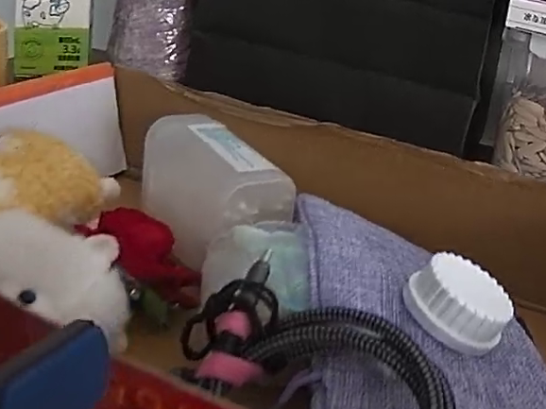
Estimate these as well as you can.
Question: Drag the white ribbed plastic cap at pixel (455,300) horizontally toward the nearest side edge of the frame. Which of its sides is at the front, left or right?
Answer: right

Question: Is it false that the grey cloth at pixel (507,395) sits left of the photo's centre?
Answer: yes

